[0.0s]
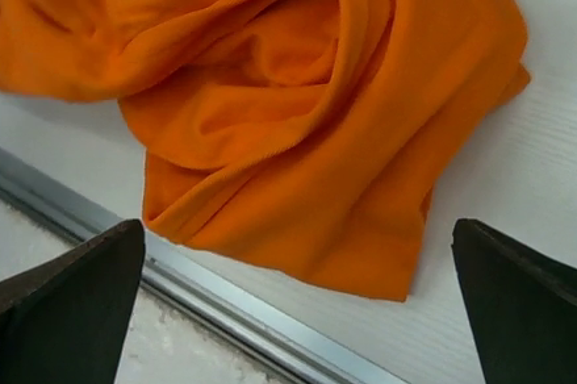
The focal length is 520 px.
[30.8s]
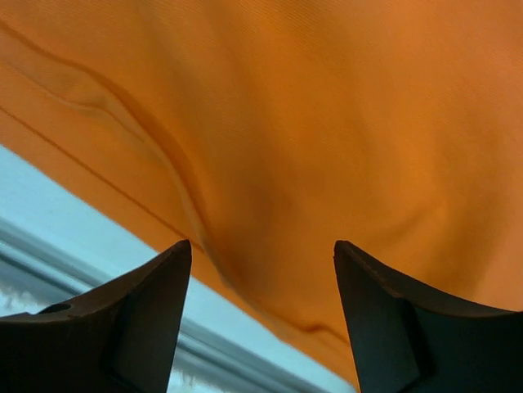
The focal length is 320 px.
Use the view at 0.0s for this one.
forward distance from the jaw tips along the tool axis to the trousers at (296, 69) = 18.8cm
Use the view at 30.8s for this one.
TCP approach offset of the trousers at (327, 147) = 6.3cm
